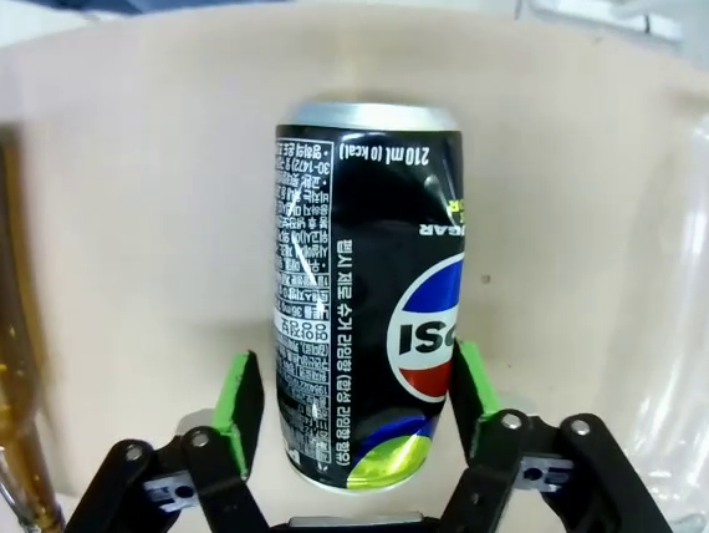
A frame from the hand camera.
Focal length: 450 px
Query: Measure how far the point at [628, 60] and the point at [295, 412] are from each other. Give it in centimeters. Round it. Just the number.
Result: 18
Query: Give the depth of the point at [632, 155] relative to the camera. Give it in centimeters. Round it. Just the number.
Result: 15
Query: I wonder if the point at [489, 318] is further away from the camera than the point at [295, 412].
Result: Yes
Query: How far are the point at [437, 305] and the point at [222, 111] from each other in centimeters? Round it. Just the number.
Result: 10
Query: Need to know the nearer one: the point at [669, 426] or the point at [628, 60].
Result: point at [628, 60]
